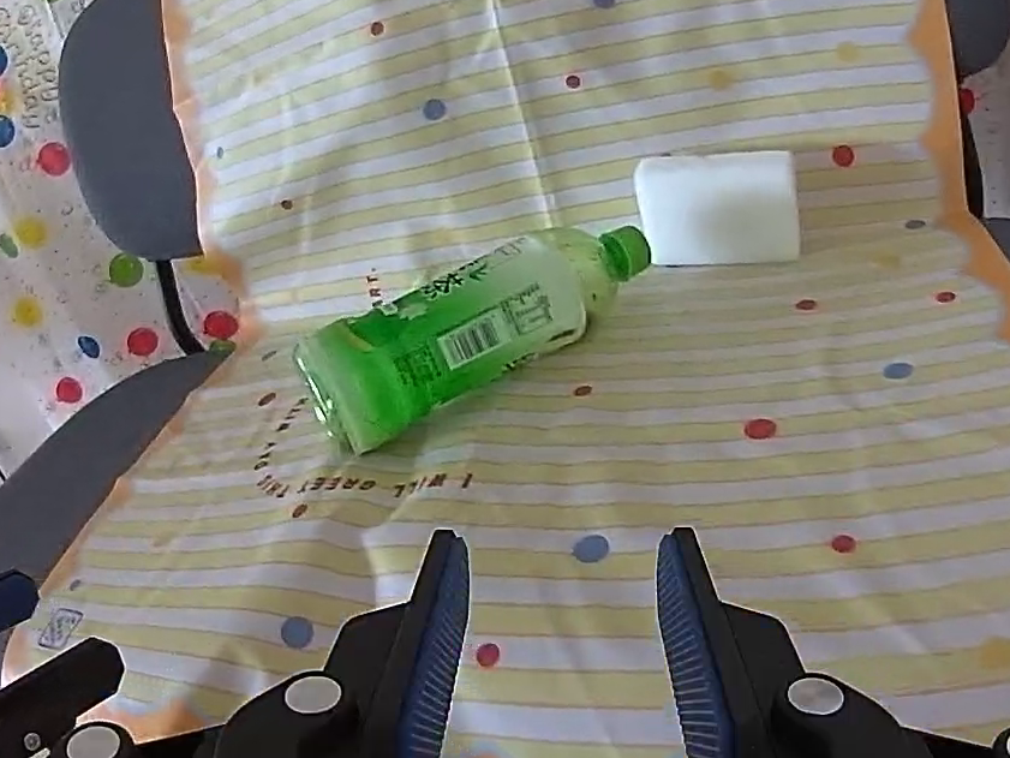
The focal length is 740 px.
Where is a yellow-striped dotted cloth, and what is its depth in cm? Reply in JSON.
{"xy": [438, 48], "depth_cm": 46.8}
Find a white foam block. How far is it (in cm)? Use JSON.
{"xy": [705, 210], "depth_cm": 45.9}
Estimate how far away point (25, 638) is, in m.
0.343
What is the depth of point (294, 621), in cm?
30.5
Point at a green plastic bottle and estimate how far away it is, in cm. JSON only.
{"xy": [378, 368], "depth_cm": 35.3}
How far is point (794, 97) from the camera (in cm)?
45.9
